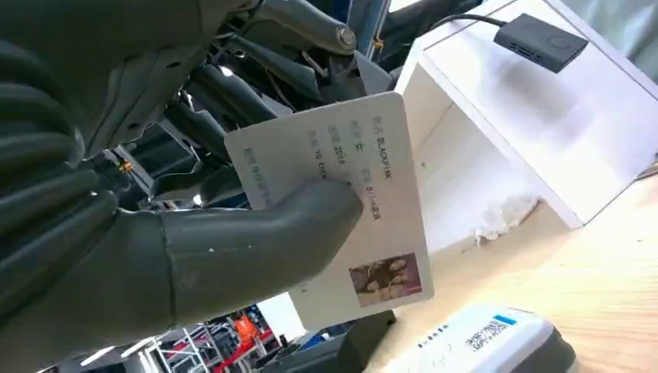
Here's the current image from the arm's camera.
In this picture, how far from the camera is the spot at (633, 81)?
35 cm or so.

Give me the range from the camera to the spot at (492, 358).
The depth is 14 cm.

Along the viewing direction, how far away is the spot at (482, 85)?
The depth is 34 cm.

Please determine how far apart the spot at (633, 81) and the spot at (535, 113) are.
I get 13 cm.

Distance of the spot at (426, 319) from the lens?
I'd estimate 37 cm.

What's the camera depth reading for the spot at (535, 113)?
I'd estimate 33 cm.

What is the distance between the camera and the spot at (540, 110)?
The depth is 33 cm.

